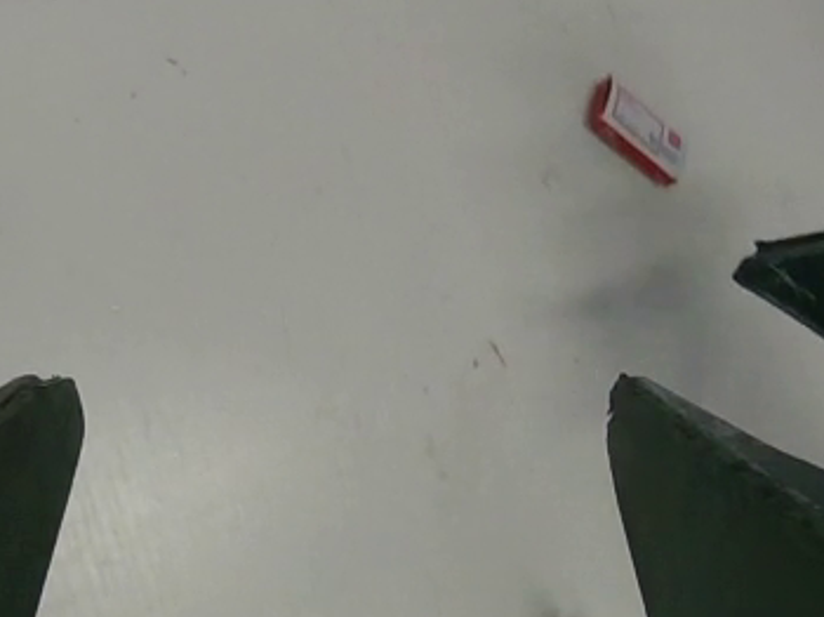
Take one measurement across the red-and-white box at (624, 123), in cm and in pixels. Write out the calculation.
True size ≈ 7.5 cm
Endpoints: (592, 95), (681, 171)
Size in pixels = √((681 − 592)² + (171 − 95)²) = 117 px
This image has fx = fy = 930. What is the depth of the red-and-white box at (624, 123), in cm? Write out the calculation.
Depth = focal length × true size ÷ size in pixels = 930 × 7.5 ÷ 117 = 59.6 cm
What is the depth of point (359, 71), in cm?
47.8
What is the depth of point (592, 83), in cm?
57.2
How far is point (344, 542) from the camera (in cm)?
40.5
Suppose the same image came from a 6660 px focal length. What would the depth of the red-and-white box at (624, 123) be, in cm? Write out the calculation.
Depth = focal length × true size ÷ size in pixels = 6660 × 7.5 ÷ 117 = 426.9 cm
